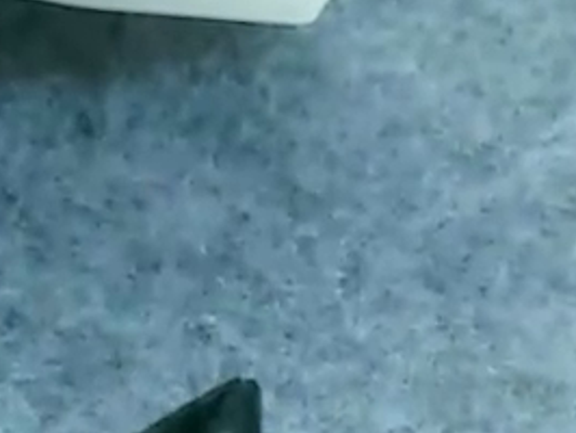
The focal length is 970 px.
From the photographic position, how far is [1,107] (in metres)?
0.142

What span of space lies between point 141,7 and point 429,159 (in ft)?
0.158

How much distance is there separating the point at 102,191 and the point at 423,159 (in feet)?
0.154

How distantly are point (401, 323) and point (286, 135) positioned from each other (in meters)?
0.033

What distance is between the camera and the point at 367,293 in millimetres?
143

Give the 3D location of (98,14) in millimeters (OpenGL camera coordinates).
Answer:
(-27, 29, -143)

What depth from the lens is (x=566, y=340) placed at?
14.4cm

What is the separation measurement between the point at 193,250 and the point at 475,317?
4.3 centimetres

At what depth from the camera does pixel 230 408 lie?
115mm

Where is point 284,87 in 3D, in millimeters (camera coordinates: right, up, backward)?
(0, 19, -143)

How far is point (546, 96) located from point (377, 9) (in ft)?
0.093

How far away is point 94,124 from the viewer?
14.2cm

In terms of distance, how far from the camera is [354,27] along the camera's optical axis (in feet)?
0.471

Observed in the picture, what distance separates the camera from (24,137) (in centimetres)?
14.2

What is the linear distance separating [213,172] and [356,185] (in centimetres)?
2.1

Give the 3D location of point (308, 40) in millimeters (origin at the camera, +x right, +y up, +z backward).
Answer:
(3, 26, -143)

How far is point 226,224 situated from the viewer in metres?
0.143

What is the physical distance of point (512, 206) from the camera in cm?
14.4
